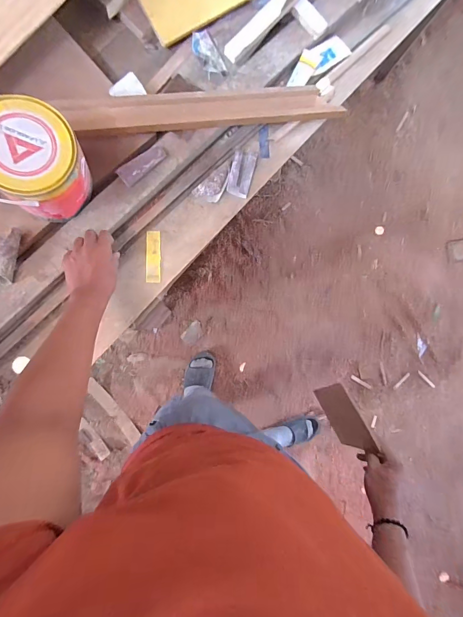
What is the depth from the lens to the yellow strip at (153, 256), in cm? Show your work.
Opposite edges: (153, 230), (153, 283)
Physical size across the view ≈ 11.3 cm
Size in pixels = 283 - 230 = 53 px
Focal length ≈ 330 px
Distance from the camera = focal length * physical size / size in pixels = 330 * 11.3 / 53 = 70.4 cm
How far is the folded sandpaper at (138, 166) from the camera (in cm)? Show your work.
Opposite edges: (121, 180), (163, 148)
Physical size across the view ≈ 10.7 cm
Size in pixels = sqrt((163 - 121)^2 + (180 - 148)^2) = 53 px
Distance from the camera = focal length * physical size / size in pixels = 330 * 10.7 / 53 = 66.6 cm
